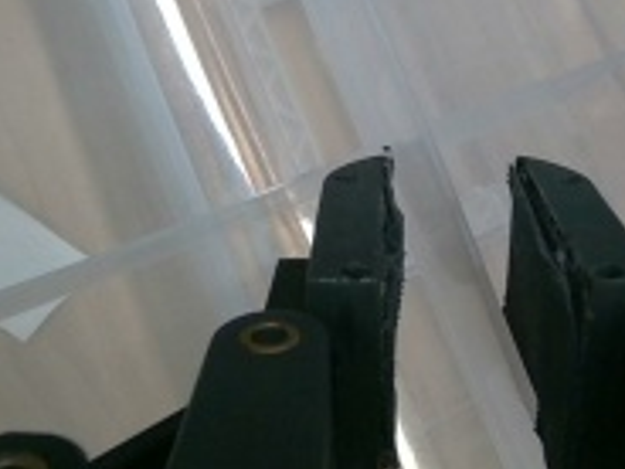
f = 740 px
- depth of the spot at (290, 117) (cm): 26.8
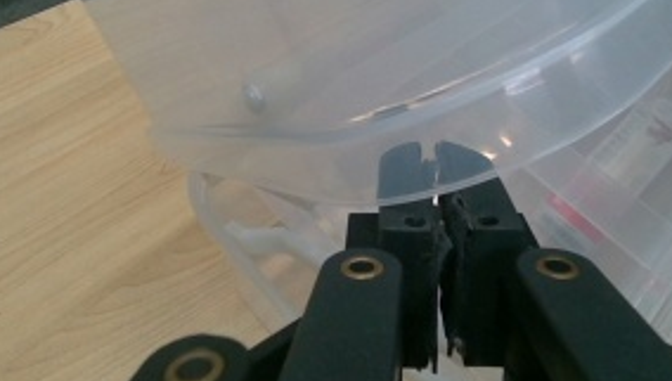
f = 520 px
- depth of the spot at (278, 313) (cm): 28.0
